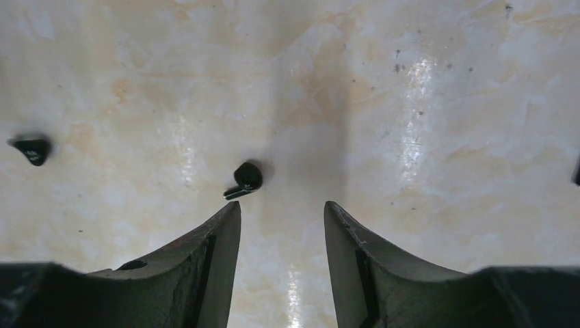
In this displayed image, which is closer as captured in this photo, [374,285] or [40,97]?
[374,285]

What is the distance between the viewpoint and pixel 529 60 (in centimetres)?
13.9

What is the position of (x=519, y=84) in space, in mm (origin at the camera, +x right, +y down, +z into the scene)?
(112, -40, 143)

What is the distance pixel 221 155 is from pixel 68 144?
109mm

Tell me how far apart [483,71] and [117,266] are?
27.5cm

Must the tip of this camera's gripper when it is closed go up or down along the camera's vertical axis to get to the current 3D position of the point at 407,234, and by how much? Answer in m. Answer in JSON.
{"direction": "down", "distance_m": 0.021}

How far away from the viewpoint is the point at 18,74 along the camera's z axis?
18.3 cm

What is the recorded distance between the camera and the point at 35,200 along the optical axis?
0.717 feet

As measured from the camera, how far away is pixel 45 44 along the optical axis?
0.174 metres

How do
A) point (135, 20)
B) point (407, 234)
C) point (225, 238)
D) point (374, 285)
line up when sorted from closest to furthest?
point (374, 285) → point (225, 238) → point (135, 20) → point (407, 234)

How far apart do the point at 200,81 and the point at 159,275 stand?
0.131 m

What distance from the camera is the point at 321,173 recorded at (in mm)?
176

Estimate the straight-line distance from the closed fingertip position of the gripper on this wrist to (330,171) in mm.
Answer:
41

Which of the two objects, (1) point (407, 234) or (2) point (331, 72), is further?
(1) point (407, 234)

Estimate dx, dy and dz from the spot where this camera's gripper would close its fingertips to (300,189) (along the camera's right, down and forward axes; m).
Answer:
(0.010, -0.006, 0.033)

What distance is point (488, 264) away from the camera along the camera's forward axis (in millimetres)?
180

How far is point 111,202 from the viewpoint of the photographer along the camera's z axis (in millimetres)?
208

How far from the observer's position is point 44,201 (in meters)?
0.217

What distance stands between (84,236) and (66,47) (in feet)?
0.449

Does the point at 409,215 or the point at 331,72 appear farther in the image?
the point at 409,215

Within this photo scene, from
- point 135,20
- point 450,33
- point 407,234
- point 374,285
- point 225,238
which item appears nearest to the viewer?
point 374,285

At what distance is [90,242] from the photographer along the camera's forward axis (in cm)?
22.5

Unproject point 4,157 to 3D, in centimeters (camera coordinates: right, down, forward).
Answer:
(-20.4, -0.6, 20.8)

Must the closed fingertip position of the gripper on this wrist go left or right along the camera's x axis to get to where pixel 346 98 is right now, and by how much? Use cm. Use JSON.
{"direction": "right", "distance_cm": 3.4}

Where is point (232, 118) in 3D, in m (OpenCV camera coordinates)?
(-0.033, -0.028, 0.172)

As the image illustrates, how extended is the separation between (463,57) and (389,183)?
7.4 cm

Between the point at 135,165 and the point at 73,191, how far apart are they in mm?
59
